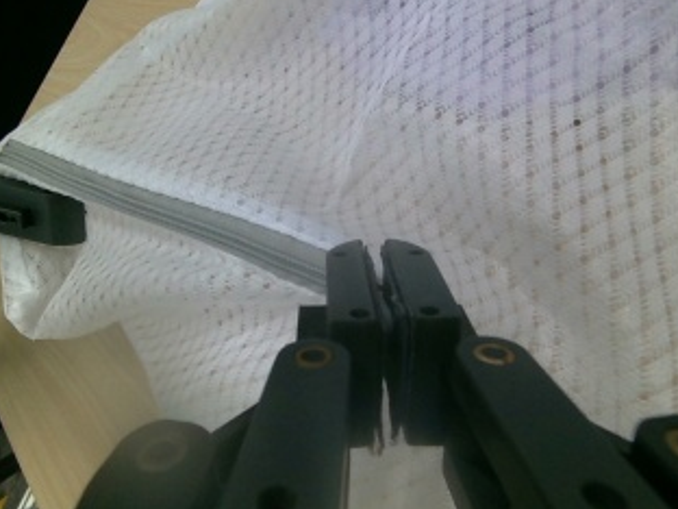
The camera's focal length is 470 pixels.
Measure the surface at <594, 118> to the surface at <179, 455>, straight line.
130 millimeters
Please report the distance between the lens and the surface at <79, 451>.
255 millimeters
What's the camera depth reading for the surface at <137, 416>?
237 millimeters
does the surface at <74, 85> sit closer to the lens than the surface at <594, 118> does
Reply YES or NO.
NO
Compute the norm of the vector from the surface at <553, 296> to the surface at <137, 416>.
204 millimeters
